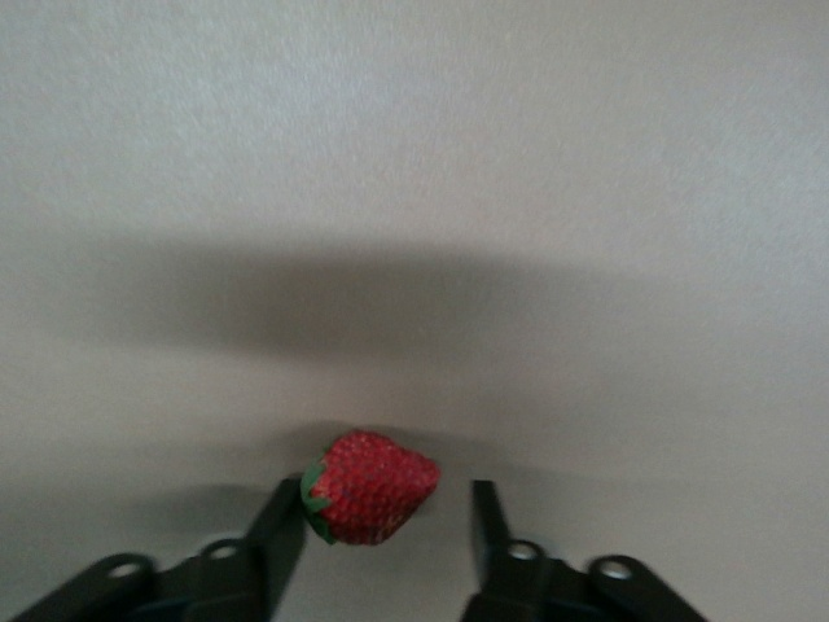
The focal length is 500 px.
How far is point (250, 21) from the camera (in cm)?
12.6
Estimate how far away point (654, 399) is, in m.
0.175
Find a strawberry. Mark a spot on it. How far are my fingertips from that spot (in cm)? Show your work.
Where the fingertips would meet: pixel (387, 506), depth ≈ 16.4 cm
Strawberry: pixel (367, 485), depth ≈ 14.2 cm
Forward = object depth − fingertip depth = 14.2 − 16.4 = -2.2 cm
Right of the fingertips ≈ -0.4 cm
Down from the fingertips ≈ -1.4 cm
Straight-line distance = √(forward² + right² + down²) = √((-2.2)² + (-0.4)² + (-1.4)²) = 2.6 cm
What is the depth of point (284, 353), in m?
0.148
